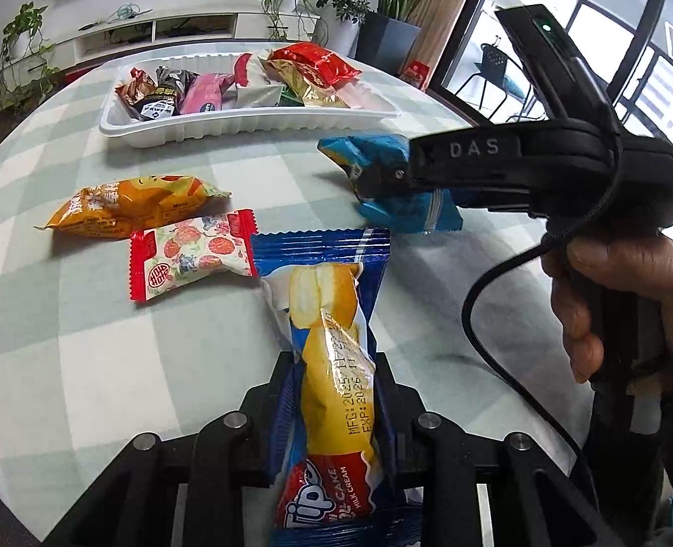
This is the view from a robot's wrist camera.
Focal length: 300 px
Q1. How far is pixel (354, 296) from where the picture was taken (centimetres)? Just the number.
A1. 11.5

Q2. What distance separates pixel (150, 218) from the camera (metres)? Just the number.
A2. 0.158

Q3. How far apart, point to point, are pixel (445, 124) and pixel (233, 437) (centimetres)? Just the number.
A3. 49.0

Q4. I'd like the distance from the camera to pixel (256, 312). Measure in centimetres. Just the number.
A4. 15.3

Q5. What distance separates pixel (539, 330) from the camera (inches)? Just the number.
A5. 8.0

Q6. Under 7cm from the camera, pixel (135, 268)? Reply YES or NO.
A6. NO

